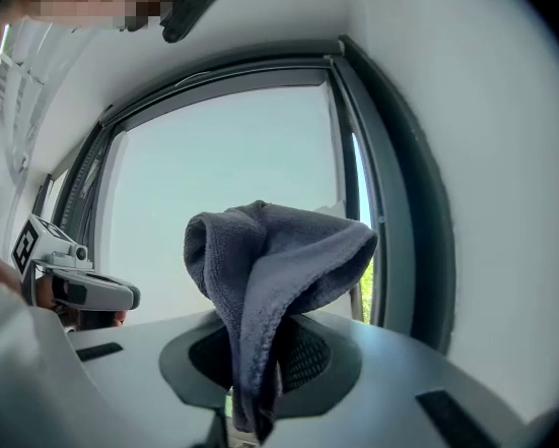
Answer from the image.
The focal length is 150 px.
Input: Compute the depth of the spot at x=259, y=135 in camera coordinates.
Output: About 35.4 centimeters.
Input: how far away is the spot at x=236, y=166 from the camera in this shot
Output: About 34.8 centimeters.
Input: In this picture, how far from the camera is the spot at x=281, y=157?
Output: About 33.7 centimeters.
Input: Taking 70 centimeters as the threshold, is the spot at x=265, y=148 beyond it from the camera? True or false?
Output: False.
